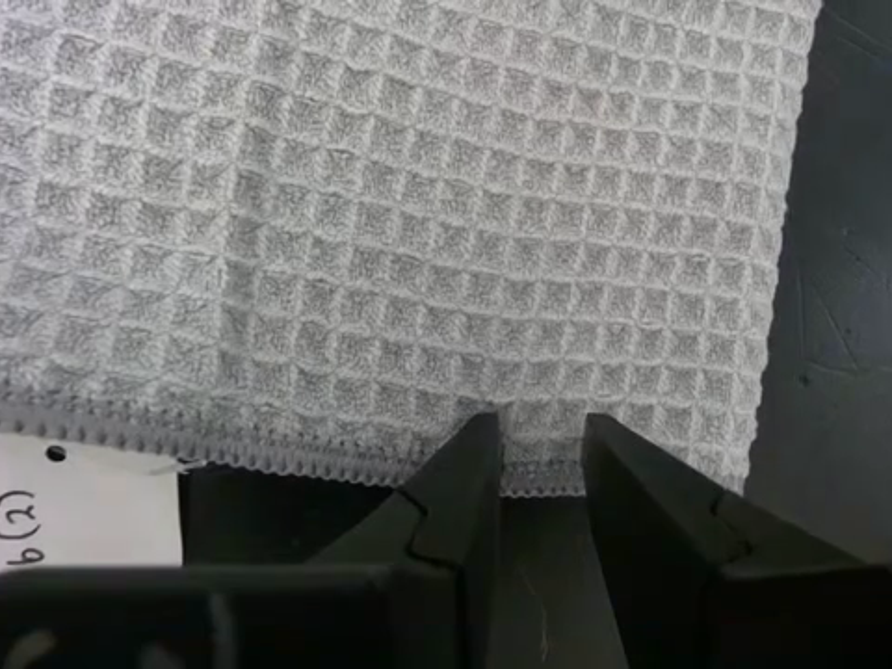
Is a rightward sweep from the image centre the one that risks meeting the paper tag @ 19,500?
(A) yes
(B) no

B

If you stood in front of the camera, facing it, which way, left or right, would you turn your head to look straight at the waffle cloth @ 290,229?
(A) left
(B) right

B

